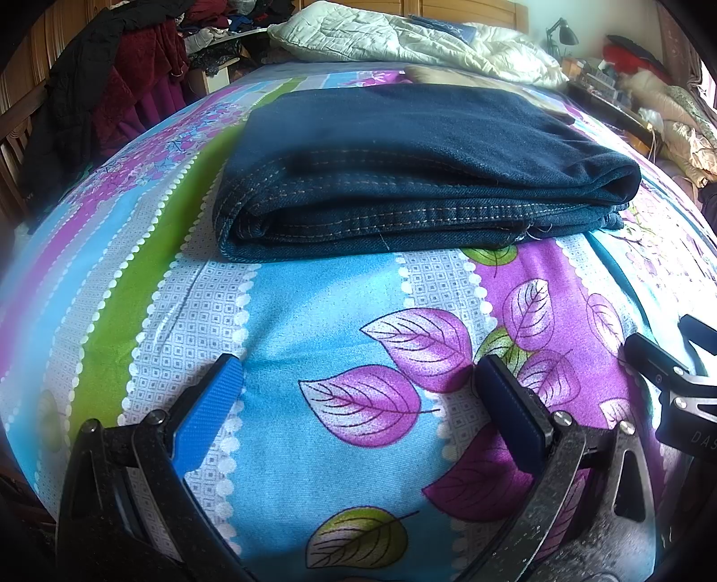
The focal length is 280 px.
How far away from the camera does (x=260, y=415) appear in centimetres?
8.6

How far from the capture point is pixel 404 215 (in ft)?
0.432

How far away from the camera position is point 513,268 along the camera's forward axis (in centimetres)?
13.4

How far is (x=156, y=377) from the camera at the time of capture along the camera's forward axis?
0.091 meters

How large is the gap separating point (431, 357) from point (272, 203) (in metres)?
0.096

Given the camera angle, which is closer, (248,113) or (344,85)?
(248,113)

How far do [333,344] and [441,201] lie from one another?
0.087 meters

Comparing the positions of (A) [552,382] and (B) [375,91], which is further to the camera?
(B) [375,91]

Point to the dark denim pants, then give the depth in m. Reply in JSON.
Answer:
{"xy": [417, 170], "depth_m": 0.126}

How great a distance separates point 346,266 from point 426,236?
0.045 metres

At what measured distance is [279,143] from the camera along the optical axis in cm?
15.5

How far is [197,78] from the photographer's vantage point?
0.746 m

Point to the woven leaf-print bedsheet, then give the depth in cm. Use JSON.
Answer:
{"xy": [314, 323], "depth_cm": 11.3}

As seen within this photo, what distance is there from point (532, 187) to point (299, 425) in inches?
6.66

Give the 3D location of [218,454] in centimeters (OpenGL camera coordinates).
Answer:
(-4.9, -6.0, -7.4)

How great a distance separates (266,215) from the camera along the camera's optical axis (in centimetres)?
12.8

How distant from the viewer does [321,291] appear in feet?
0.409

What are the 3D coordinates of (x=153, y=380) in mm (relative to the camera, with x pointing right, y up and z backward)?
(-88, -41, -90)

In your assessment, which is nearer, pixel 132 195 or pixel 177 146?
pixel 132 195
